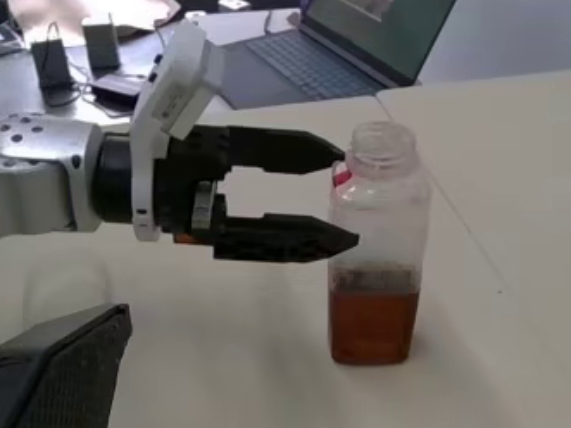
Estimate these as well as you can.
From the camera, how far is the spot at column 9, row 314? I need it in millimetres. 473mm
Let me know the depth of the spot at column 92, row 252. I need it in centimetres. 52.3cm
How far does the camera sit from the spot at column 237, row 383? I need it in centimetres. 41.9cm
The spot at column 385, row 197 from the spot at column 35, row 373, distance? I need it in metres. 0.302m
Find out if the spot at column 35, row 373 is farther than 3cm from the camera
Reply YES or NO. YES
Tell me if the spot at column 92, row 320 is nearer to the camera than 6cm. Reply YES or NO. NO
